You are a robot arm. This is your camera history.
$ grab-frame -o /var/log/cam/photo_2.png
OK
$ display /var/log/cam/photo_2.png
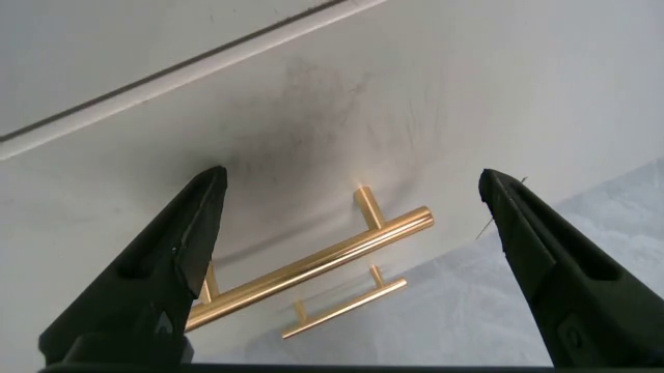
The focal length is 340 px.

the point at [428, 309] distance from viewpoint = 566 millimeters
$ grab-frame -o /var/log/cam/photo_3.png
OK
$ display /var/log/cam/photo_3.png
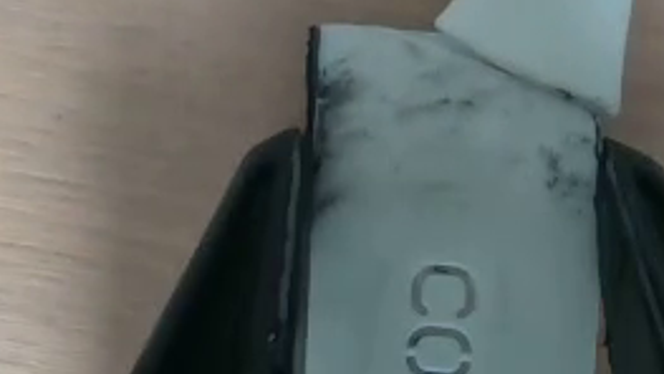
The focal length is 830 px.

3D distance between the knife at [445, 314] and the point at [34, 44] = 82 millimeters
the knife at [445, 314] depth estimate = 121 millimeters
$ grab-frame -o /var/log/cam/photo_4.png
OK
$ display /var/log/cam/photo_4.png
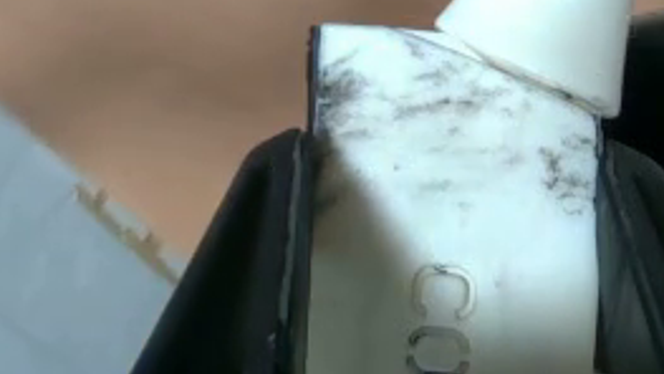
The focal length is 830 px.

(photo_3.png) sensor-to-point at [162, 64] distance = 141 millimeters
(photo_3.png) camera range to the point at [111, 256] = 136 millimeters
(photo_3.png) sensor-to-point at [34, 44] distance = 143 millimeters
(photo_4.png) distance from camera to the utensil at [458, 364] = 127 millimeters
